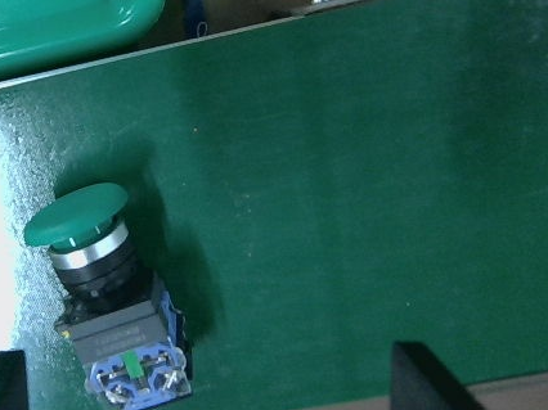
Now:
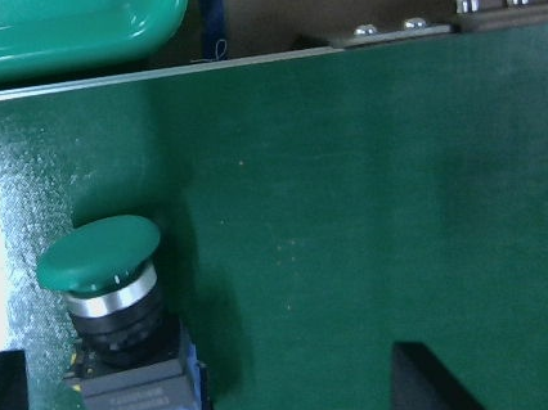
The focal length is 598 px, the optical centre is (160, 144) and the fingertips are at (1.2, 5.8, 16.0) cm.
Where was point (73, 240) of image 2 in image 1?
[54, 207]
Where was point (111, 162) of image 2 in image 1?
[82, 138]
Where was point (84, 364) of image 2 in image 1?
[72, 314]
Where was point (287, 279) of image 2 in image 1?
[246, 229]
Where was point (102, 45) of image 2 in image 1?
[93, 35]
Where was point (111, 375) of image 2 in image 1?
[94, 319]
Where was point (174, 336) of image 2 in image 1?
[147, 282]
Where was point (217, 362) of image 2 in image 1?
[192, 310]
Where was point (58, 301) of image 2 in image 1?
[47, 264]
